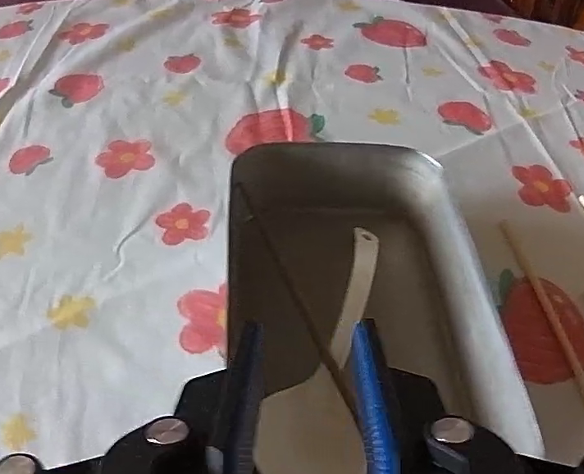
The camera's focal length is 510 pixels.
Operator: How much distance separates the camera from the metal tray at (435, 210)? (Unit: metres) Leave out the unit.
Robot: 0.289
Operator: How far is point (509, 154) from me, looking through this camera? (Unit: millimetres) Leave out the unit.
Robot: 388
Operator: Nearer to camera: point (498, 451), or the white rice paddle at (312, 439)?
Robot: point (498, 451)
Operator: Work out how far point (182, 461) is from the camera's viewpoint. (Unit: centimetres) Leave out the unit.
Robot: 7.6
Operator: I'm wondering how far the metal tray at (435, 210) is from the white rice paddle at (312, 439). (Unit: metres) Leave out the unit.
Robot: 0.154
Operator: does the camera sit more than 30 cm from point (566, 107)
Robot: Yes
